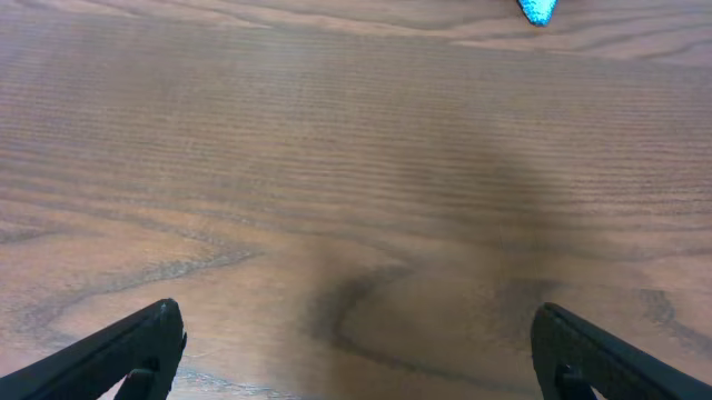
- lens-to-pixel <544, 347> distance (centimetres): 8.9
- pixel <556, 246> distance from viewpoint (centimetres): 19.7
- 3D dist pixel <243, 41> to pixel <556, 246> (centimetres): 25.0
- pixel <152, 40> z-depth (centimetres): 26.4
- pixel <243, 41> distance to camera (centimetres): 26.7
